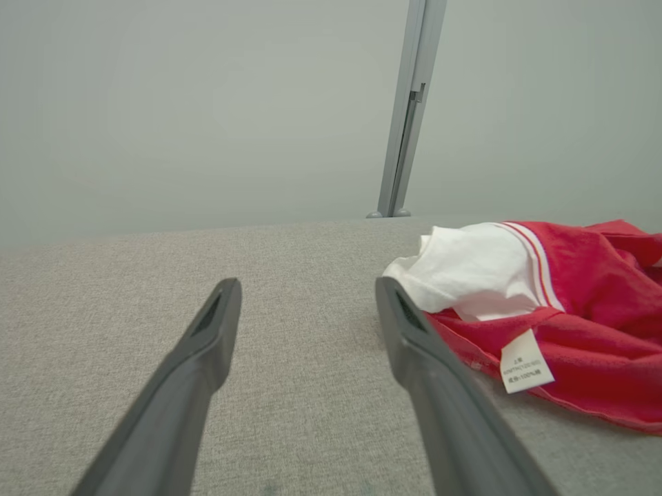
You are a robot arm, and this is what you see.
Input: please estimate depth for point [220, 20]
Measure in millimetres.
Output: Somewhere near 532 mm.
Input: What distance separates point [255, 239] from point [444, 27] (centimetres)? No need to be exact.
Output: Approximately 54 cm.
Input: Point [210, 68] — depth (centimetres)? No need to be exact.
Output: Roughly 56 cm from the viewpoint.
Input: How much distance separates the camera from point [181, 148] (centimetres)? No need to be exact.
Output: Depth: 61 cm.
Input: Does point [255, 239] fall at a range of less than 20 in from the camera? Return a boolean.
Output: true
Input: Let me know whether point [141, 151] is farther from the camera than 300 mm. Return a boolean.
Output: true
